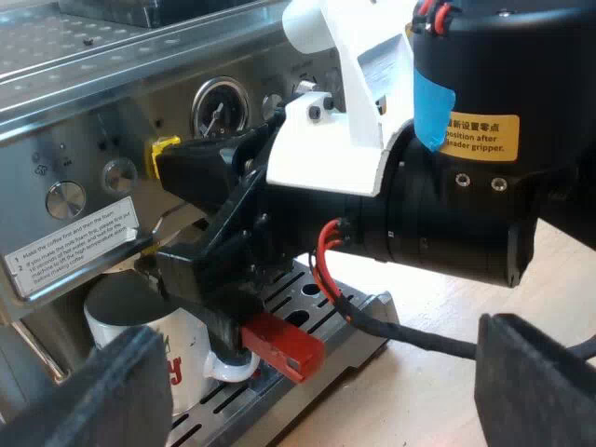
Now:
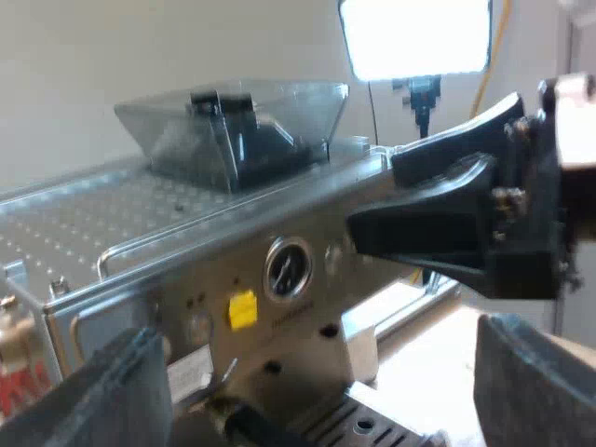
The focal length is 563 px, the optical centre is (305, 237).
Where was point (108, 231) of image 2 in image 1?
[3, 65]
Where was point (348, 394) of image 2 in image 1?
[297, 259]
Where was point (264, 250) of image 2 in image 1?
[192, 88]
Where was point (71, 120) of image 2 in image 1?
out of view
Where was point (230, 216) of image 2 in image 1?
[149, 46]
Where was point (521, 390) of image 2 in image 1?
on the gripper
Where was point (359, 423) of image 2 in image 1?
[306, 286]
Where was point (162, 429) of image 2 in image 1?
on the gripper
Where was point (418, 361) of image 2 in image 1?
hidden
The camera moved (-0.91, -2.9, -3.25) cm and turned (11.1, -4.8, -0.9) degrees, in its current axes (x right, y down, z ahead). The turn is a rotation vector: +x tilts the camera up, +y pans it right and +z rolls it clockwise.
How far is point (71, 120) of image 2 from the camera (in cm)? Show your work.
In image 1: out of view, so can't triangulate
Depth: about 74.7 cm
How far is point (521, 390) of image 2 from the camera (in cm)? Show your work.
In image 1: it moves with the camera, so can't triangulate
Depth: about 9.7 cm
